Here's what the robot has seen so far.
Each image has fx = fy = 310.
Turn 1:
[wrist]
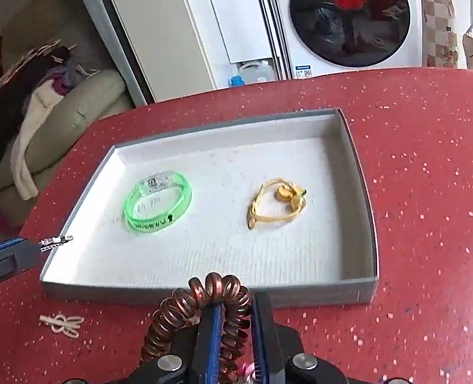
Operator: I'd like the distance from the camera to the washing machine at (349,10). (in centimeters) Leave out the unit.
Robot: 103.4
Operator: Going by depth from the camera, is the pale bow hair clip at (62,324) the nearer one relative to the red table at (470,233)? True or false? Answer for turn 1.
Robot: false
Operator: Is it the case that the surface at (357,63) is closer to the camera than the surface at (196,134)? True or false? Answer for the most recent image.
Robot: false
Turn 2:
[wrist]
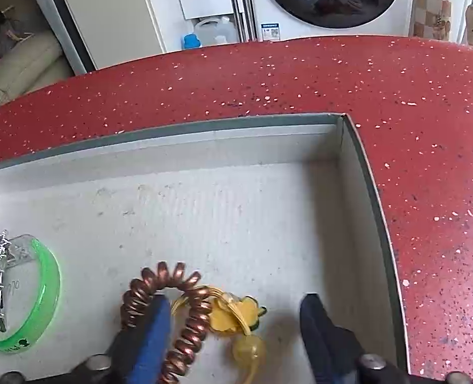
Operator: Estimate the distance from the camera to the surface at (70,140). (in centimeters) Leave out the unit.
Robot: 24.4
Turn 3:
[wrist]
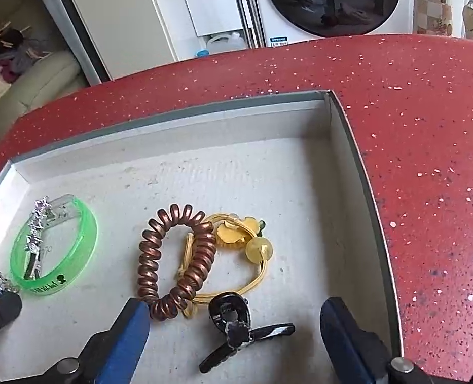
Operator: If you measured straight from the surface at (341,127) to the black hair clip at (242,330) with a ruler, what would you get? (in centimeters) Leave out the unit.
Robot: 12.1
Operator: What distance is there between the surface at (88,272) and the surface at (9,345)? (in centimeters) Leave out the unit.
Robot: 8.2
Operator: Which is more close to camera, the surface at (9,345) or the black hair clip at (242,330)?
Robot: black hair clip at (242,330)
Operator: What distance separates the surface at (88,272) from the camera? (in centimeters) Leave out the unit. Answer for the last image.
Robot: 17.2
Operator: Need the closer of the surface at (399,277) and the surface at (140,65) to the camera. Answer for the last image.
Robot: surface at (399,277)
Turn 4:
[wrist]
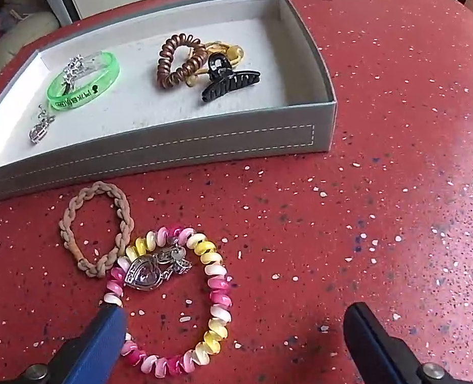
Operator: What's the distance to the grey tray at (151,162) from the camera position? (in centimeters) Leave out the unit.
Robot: 17.6
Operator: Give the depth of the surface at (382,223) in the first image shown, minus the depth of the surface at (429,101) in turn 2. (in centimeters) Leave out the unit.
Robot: 3.3
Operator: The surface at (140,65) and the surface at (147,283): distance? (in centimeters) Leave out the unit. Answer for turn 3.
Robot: 97.2
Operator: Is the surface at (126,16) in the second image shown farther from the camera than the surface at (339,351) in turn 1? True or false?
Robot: true
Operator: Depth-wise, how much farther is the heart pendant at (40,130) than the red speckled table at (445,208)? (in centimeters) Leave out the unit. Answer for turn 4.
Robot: 8.1
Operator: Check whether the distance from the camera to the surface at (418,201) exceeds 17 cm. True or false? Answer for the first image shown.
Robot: true
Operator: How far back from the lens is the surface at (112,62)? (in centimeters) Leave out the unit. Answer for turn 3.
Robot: 94.3
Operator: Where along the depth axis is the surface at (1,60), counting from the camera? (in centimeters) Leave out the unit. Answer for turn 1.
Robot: 139.6
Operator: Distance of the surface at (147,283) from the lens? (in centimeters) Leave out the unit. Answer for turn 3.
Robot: 14.7
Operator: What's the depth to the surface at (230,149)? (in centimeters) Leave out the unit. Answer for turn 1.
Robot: 36.7
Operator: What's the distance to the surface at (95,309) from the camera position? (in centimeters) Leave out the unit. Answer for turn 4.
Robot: 13.8
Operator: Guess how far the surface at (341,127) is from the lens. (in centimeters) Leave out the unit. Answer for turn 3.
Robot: 16.9
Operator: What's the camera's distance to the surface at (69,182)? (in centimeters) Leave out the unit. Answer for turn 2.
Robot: 20.2
